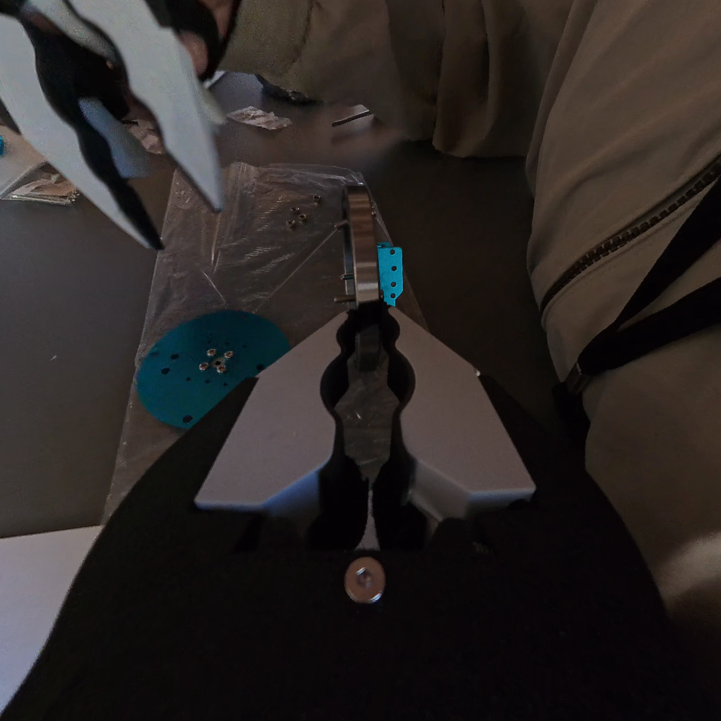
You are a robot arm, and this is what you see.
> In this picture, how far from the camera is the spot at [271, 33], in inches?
8.7
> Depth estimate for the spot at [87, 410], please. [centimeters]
17.9
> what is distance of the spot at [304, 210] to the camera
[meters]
0.290
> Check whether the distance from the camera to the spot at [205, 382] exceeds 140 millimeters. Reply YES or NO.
YES
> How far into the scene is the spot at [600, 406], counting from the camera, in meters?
0.147
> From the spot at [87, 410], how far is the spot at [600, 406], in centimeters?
24.6
